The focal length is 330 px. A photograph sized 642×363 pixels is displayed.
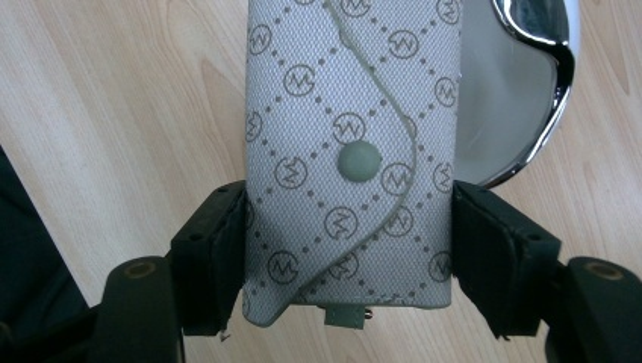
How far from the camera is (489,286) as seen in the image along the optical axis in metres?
0.075

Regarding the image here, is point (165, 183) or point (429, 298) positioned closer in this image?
point (429, 298)

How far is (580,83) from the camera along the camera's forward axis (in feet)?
0.805

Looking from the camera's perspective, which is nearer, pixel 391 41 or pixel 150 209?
pixel 391 41

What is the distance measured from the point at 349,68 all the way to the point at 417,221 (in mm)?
43

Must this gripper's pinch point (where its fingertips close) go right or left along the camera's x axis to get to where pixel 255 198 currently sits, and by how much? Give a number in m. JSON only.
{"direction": "left", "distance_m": 0.026}

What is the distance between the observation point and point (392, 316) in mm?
233

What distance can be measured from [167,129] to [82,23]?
79 mm

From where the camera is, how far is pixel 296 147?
85 millimetres

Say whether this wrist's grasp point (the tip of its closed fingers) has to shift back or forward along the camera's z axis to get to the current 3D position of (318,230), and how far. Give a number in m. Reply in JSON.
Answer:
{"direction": "back", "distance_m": 0.028}

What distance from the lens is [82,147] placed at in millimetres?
200

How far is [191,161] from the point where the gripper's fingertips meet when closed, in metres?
0.134

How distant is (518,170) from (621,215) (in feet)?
0.667

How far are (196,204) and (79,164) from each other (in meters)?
0.073

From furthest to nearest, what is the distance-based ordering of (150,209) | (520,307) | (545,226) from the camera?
(545,226)
(150,209)
(520,307)

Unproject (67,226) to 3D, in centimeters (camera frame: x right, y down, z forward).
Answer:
(-15.6, 2.8, 20.1)

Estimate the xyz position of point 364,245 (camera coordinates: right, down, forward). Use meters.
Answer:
(0.011, 0.017, 0.085)

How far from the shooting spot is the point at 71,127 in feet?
0.652

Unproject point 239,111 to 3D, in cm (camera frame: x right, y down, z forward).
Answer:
(-5.2, -4.5, 21.2)

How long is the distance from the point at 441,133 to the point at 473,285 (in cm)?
3.9

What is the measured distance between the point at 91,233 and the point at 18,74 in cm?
10.3

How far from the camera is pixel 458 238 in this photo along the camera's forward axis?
88mm

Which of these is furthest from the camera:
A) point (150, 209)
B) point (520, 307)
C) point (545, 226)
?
point (545, 226)

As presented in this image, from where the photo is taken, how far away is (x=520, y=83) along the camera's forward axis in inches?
5.23

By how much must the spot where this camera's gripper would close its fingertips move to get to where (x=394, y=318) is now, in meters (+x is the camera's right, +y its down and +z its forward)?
(0.044, 0.091, 0.121)

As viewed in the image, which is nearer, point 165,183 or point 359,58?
point 359,58

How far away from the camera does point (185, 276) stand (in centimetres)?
6.7
